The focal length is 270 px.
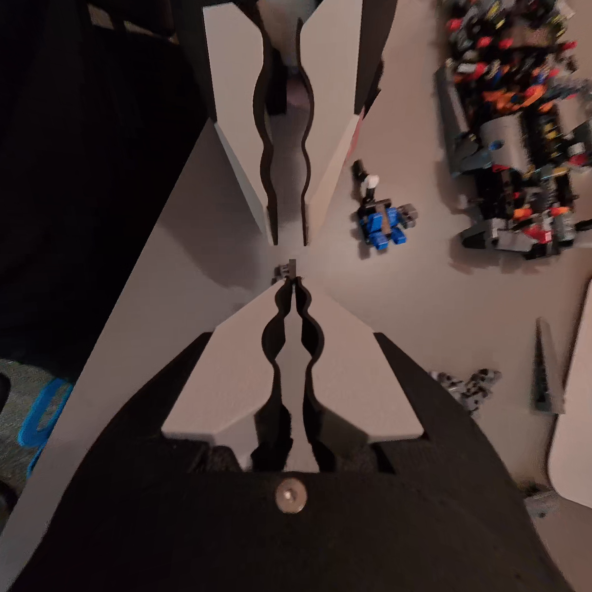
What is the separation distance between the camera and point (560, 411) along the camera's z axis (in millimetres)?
236

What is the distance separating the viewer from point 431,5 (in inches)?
10.75

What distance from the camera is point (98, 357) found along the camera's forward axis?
0.182 metres

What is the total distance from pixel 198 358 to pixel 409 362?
0.211 feet

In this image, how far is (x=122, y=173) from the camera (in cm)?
22.7

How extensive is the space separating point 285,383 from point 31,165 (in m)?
0.222

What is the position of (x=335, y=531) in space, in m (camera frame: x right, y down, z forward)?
(0.006, 0.039, 0.044)

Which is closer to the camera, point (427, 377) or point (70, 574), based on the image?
point (70, 574)

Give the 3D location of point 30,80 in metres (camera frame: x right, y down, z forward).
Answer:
(-0.160, -0.129, 0.169)

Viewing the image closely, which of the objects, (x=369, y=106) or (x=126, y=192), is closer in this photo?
(x=369, y=106)

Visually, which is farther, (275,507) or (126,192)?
(126,192)

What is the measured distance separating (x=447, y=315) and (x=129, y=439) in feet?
0.819

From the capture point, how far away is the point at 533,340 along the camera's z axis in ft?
0.844

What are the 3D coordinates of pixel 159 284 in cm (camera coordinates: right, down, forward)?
(-9.7, -0.8, 19.5)

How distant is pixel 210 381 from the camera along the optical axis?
0.075 meters

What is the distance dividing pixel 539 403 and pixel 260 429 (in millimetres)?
295

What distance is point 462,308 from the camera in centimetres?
24.5

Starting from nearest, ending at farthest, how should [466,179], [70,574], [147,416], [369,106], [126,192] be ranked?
[70,574] < [147,416] < [369,106] < [126,192] < [466,179]

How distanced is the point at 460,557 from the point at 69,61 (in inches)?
11.91

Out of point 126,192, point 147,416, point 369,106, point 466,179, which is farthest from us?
point 466,179

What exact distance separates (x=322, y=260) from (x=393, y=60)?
0.655 feet

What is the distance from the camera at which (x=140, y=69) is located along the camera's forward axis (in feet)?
0.834

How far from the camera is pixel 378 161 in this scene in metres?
0.243
